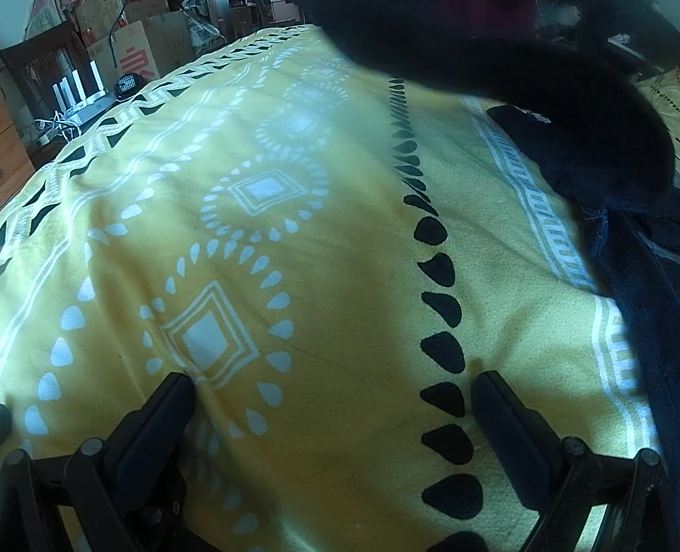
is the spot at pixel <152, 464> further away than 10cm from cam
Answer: No
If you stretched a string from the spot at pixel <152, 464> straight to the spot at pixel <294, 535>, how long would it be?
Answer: Roughly 4.7cm
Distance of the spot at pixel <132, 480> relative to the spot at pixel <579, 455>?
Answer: Roughly 11.3cm
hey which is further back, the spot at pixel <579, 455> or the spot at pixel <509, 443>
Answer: The spot at pixel <509, 443>
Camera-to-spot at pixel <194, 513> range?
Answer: Roughly 7.7cm
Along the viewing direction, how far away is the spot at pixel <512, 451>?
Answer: Roughly 7.2cm
